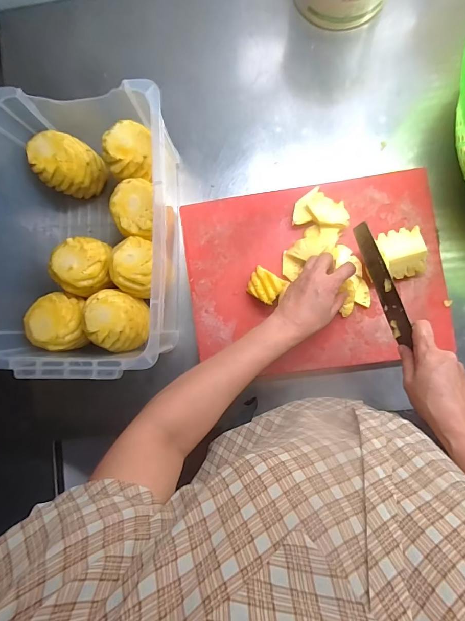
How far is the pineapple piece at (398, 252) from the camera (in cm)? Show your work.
Edges: (391, 229), (410, 277)
Actual span ≈ 8.0 cm
Apparent span = √((410 - 391)² + (277 - 229)²) = 52 px
Focal length ≈ 350 px
Depth = focal length × actual span / apparent span = 350 × 8.0 / 52 = 53.8 cm
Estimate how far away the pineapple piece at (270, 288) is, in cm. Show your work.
Edges: (250, 276), (283, 294)
Actual span ≈ 5.9 cm
Apparent span = √((283 - 250)² + (294 - 276)²) = 38 px
Depth = focal length × actual span / apparent span = 350 × 5.9 / 38 = 54.3 cm
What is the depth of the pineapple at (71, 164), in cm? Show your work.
Edges: (27, 142), (105, 185)
Actual span ≈ 14.3 cm
Apparent span = √((105 - 27)² + (185 - 142)²) = 89 px
Depth = focal length × actual span / apparent span = 350 × 14.3 / 89 = 56.2 cm
